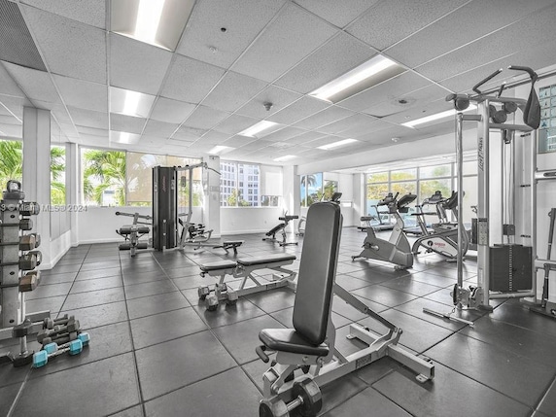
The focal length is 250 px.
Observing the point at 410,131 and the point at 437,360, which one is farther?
the point at 410,131

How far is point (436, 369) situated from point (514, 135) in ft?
9.48

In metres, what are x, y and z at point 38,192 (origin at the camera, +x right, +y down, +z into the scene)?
(-4.17, -0.27, 4.31)

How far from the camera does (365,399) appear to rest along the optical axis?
151cm

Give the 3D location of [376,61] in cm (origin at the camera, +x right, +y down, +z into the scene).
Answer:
(123, -185, 323)

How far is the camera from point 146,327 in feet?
7.82

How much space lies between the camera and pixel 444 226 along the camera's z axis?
5724 millimetres

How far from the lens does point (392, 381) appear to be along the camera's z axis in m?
1.67

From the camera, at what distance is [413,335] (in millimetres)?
2281

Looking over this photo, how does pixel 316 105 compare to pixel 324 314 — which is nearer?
pixel 324 314

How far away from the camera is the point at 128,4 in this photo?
7.42 ft

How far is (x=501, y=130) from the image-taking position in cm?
301

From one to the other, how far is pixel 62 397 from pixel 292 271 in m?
2.59

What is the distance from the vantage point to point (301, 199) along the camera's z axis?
40.8 ft

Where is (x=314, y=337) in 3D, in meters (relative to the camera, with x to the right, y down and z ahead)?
(0.18, 0.64, 1.27)

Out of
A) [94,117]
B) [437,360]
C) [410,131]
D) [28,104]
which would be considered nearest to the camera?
[437,360]

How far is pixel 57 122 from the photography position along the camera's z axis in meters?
5.25

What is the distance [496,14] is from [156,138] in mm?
6728

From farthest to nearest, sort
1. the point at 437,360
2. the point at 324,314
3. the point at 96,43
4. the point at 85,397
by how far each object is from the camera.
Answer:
1. the point at 96,43
2. the point at 437,360
3. the point at 85,397
4. the point at 324,314

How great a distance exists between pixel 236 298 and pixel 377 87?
363cm

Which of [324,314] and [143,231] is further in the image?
[143,231]

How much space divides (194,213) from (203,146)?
2.71 metres

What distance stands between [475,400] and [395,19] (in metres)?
3.09
